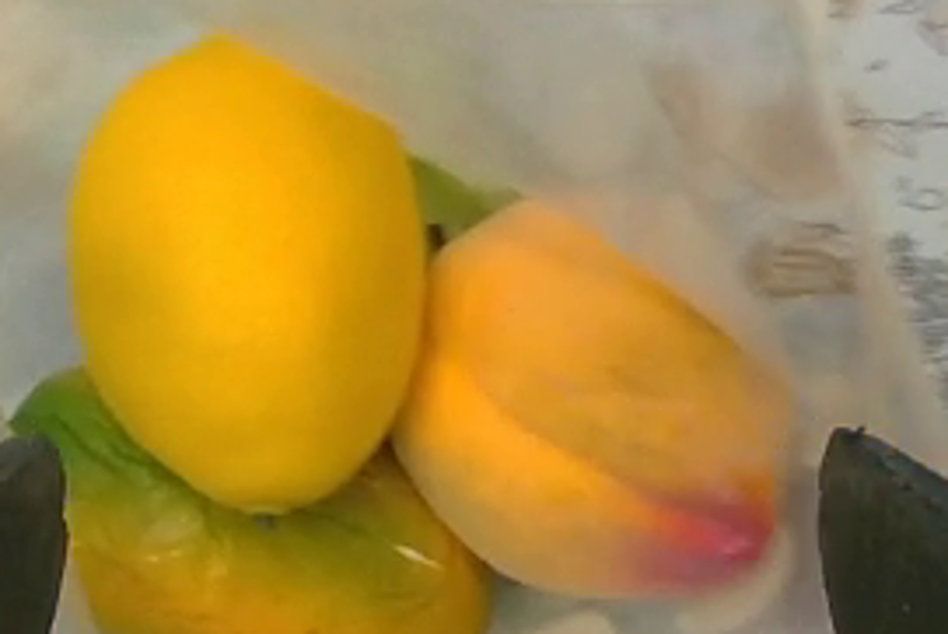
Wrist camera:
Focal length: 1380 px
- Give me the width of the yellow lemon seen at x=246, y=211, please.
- 2.8 in, roughly.
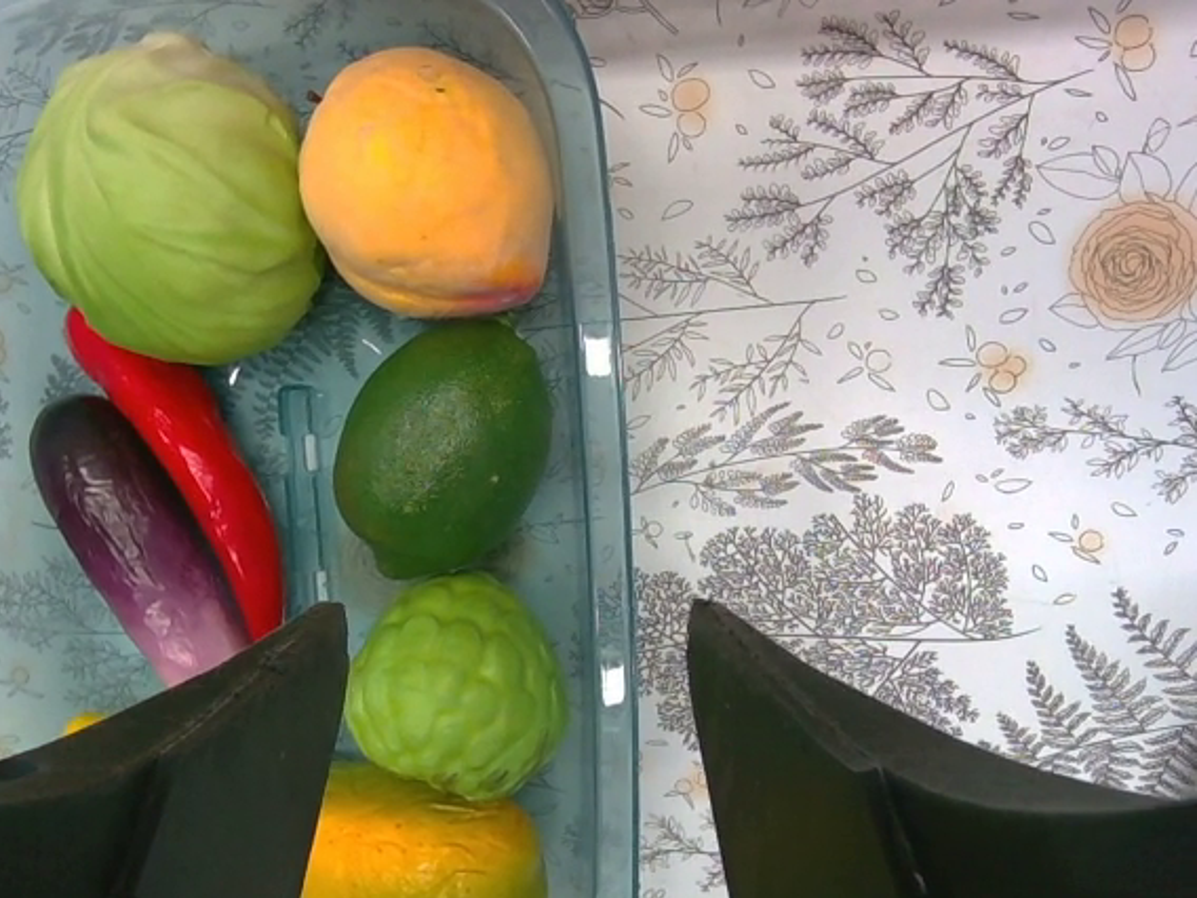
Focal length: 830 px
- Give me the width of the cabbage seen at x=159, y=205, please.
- 3.4 in, roughly.
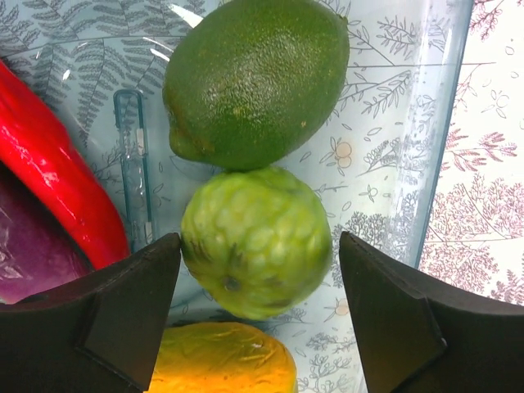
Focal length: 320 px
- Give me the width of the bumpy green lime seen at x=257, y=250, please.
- 2.6 in, roughly.
